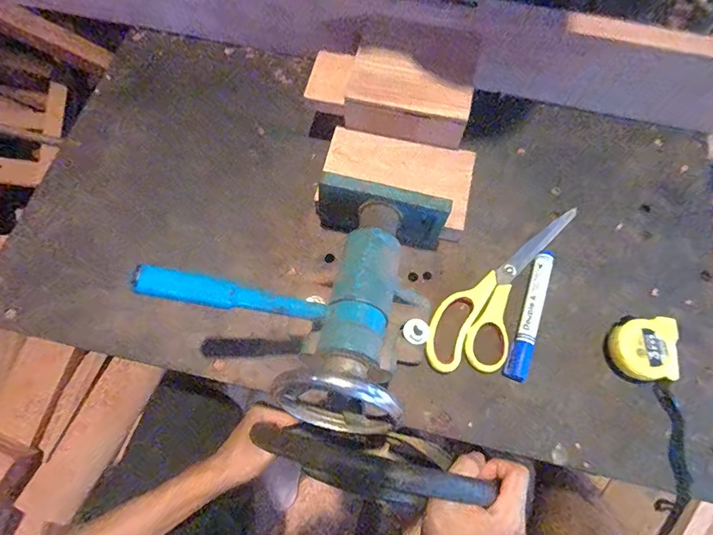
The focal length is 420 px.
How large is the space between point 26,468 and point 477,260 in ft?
2.95

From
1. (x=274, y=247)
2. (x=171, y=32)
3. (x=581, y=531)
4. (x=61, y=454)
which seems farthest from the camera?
(x=61, y=454)

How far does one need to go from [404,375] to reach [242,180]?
0.28 m

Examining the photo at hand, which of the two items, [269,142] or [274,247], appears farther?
[269,142]

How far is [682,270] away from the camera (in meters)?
0.45

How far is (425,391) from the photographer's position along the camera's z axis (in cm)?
40.4

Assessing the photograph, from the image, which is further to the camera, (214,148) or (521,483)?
(214,148)

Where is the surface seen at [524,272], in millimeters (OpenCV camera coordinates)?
(175, 5, 442)

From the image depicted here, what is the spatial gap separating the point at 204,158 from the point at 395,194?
0.25 metres

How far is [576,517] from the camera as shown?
52.4 centimetres

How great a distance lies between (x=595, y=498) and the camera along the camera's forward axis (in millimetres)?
570

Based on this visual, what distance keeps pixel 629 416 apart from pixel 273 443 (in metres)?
0.35

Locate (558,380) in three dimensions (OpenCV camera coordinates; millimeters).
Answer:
(195, 109, 410)

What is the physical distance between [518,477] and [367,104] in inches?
15.47

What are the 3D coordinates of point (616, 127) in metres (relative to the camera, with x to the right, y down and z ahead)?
(0.315, -0.169, 0.512)

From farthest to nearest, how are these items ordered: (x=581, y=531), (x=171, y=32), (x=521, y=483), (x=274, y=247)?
(x=171, y=32) > (x=581, y=531) > (x=274, y=247) > (x=521, y=483)

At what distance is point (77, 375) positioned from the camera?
2.864 feet

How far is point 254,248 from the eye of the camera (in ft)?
1.49

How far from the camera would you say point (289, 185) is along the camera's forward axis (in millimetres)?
483

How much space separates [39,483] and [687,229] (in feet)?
3.65

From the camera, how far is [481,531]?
0.38m

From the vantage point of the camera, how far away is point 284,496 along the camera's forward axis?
90.2cm

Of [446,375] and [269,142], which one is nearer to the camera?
[446,375]
